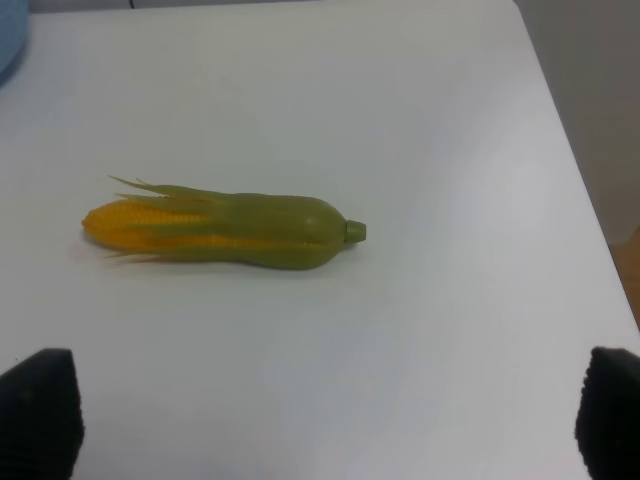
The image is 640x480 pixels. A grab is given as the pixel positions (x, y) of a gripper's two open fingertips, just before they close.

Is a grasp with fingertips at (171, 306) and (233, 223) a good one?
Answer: No

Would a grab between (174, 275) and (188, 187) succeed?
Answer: Yes

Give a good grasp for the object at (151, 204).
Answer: [[214, 283], [245, 188]]

